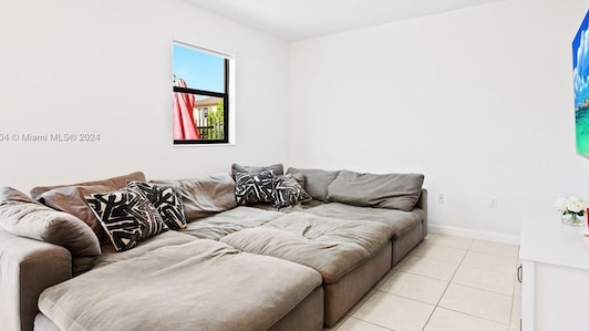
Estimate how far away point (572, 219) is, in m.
2.162
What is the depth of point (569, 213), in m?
2.154
